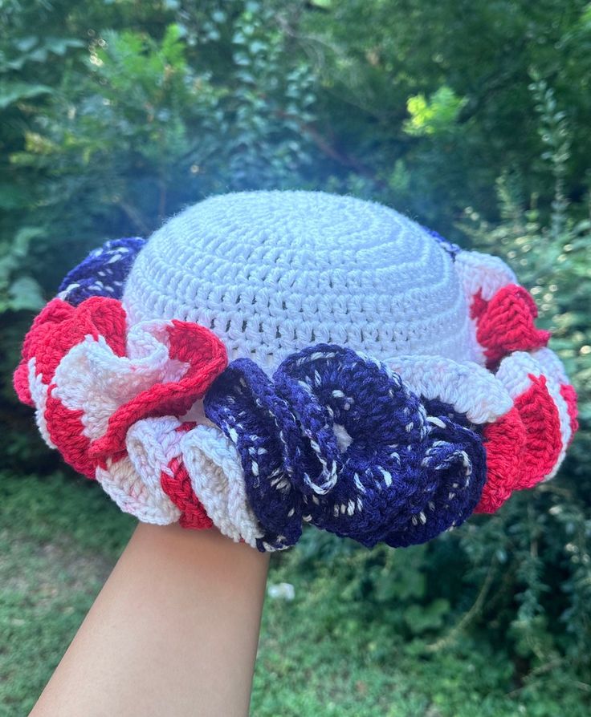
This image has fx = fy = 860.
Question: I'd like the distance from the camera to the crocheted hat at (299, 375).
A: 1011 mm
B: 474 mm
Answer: B: 474 mm

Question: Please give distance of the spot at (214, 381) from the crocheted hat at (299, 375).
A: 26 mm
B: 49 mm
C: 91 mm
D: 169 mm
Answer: B: 49 mm

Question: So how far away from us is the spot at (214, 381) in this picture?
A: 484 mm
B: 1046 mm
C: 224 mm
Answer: A: 484 mm

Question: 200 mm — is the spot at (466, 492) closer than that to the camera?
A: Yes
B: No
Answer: B: No

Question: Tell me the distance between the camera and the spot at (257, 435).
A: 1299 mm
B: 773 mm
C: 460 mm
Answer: C: 460 mm

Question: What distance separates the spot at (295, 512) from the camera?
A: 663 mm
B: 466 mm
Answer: B: 466 mm

